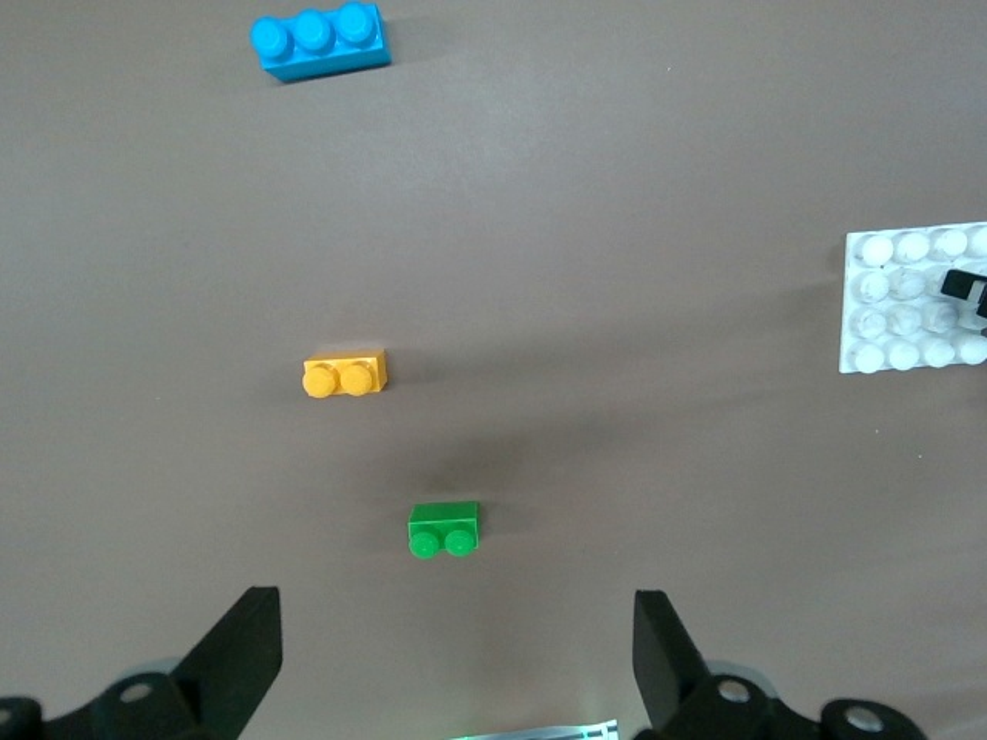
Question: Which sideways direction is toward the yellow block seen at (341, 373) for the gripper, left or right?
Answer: left

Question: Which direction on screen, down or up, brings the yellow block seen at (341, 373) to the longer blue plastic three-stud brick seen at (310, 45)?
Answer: up

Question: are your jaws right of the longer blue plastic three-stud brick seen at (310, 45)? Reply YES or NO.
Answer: YES

